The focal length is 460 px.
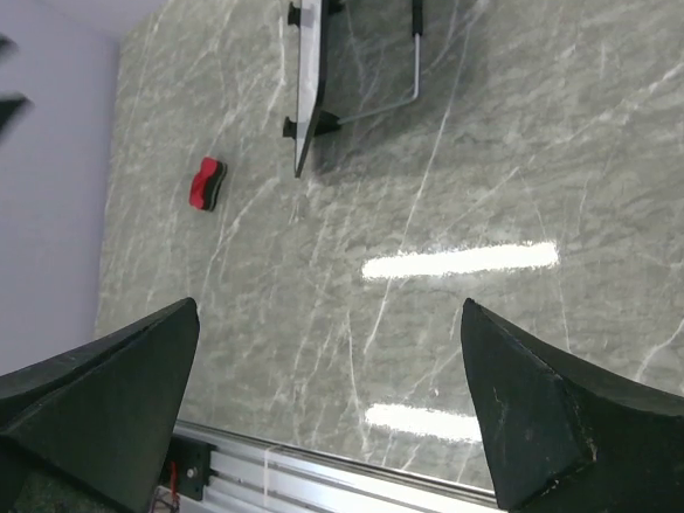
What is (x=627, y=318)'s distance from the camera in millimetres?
324

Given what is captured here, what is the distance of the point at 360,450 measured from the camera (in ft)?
1.47

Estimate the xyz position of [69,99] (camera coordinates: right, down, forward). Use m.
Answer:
(-0.515, -0.296, 0.859)

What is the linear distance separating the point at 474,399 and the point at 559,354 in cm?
4.1

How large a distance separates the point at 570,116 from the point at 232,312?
1.439ft

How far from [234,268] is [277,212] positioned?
102 mm

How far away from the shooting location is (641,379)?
0.32m

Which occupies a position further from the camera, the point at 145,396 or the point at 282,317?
the point at 282,317

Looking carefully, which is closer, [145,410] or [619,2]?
[145,410]

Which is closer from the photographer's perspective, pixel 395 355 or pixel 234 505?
pixel 395 355

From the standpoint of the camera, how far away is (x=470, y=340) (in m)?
0.14

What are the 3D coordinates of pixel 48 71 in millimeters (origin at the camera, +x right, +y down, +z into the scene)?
(-541, -340, 837)

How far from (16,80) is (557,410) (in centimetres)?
99.8

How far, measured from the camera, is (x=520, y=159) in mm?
385

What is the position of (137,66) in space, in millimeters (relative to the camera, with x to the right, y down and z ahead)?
(-383, -357, 853)

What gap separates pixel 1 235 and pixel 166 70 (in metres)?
0.39

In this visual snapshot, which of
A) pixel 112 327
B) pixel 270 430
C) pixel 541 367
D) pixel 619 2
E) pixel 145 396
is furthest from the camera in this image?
pixel 112 327

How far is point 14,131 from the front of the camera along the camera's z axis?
788mm

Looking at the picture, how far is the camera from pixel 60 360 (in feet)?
0.30

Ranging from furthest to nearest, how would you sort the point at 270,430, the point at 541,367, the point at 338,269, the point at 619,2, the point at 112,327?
1. the point at 112,327
2. the point at 270,430
3. the point at 338,269
4. the point at 619,2
5. the point at 541,367

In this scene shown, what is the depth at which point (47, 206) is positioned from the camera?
0.82m

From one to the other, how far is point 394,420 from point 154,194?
1.790 feet

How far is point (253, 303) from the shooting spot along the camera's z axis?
0.57 meters
